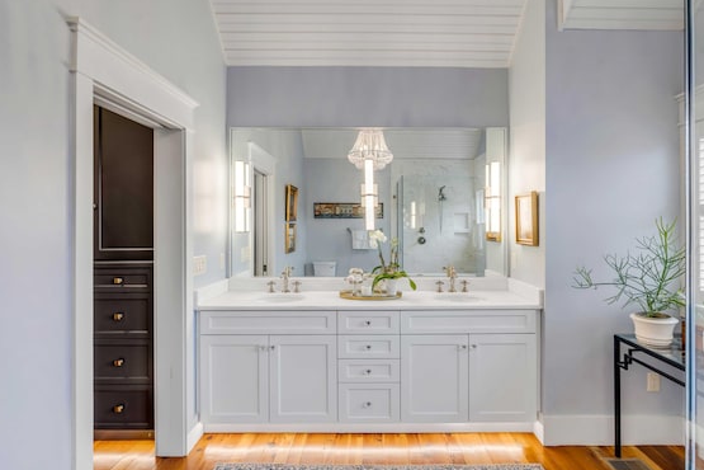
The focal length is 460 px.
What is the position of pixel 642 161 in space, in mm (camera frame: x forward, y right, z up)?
(2742, 1799, 452)

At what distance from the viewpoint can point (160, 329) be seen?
2.78 m

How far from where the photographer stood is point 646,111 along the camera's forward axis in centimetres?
274

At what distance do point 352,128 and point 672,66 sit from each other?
2141mm

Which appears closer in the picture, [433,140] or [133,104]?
[133,104]

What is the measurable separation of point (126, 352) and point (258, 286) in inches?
39.0

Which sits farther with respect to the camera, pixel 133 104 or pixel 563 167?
pixel 563 167

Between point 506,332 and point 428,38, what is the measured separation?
210cm

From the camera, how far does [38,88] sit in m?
1.56

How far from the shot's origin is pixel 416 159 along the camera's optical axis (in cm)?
347

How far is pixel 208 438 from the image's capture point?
9.79ft

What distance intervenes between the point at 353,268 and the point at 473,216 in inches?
39.6

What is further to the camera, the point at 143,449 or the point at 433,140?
the point at 433,140

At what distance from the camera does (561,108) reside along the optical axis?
275cm

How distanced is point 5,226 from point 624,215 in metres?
3.04

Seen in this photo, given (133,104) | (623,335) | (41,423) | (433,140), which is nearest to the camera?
(41,423)

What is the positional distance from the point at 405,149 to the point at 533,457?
7.26 ft

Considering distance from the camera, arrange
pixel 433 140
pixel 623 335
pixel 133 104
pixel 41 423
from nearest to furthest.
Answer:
pixel 41 423 → pixel 133 104 → pixel 623 335 → pixel 433 140

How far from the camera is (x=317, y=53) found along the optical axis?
335 cm

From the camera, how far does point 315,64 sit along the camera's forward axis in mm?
3417

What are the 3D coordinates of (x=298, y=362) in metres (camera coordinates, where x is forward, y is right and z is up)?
(2.97, -0.34, -0.81)

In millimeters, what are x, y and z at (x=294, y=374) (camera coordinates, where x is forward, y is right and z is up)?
(2969, -361, -885)

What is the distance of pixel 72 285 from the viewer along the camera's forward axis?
176cm
